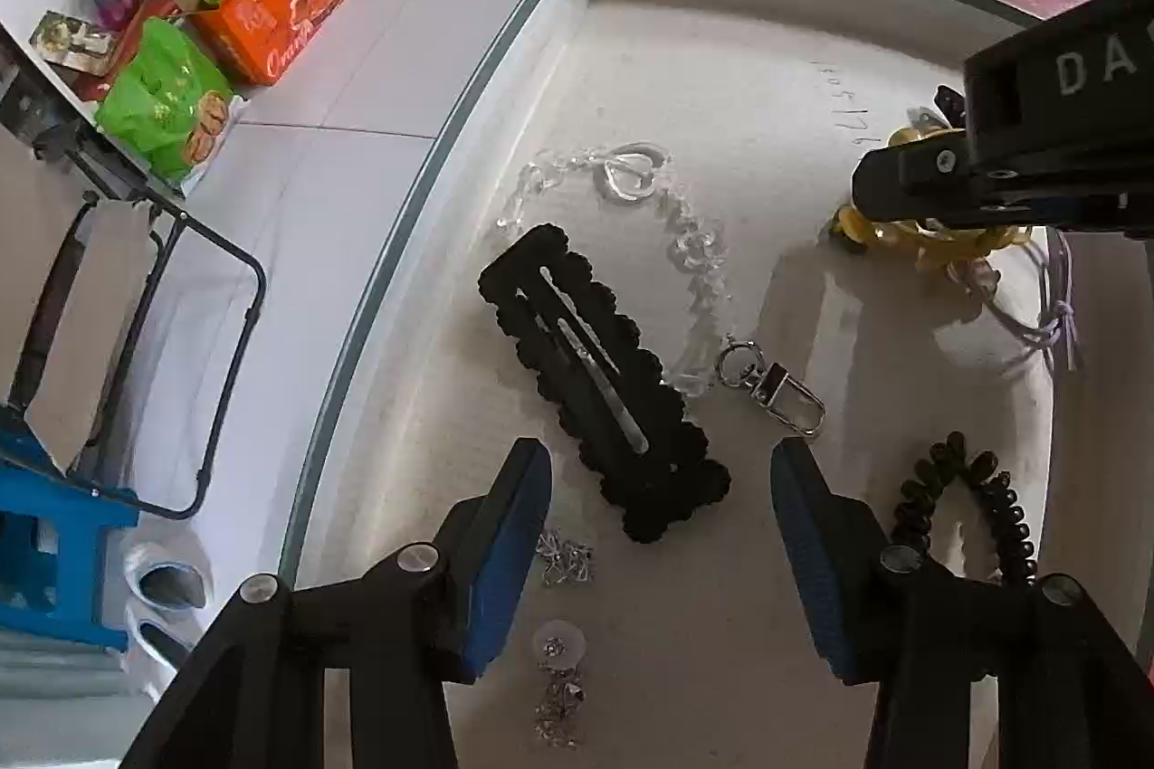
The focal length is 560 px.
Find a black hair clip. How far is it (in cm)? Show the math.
Position in the image: (611, 393)
Edges: (517, 242), (687, 519)
Size in pixels = sqrt((687 - 517)**2 + (519 - 242)**2) = 325 px
Real size ~ 8.0 cm
Distance from the camera = focal length * real size / size in pixels = 560 * 8.0 / 325 = 13.8 cm
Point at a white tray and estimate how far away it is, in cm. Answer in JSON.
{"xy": [762, 59], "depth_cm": 18.1}
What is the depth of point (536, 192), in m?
0.162
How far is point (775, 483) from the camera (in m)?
0.111
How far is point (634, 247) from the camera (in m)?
0.154
